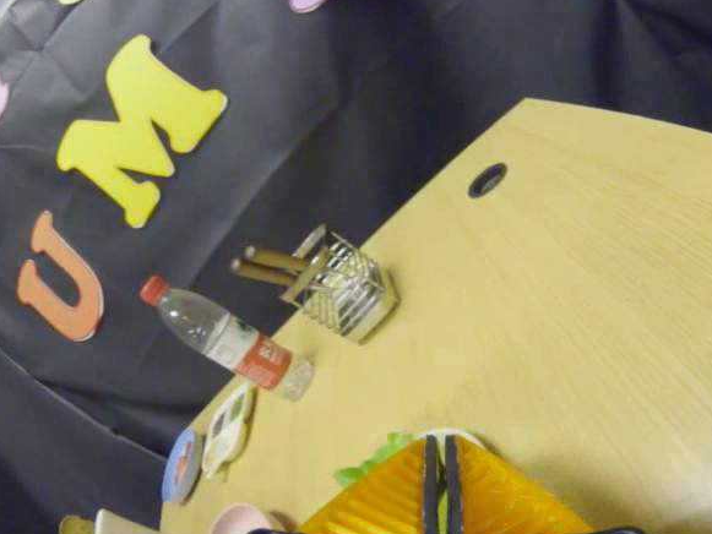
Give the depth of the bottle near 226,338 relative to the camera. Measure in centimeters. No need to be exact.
43 cm
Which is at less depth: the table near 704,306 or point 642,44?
The table near 704,306
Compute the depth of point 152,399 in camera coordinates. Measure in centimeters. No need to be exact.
97 cm
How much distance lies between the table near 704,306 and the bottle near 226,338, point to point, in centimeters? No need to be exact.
44 cm
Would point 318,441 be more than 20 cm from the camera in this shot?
Yes
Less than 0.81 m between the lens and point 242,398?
Yes
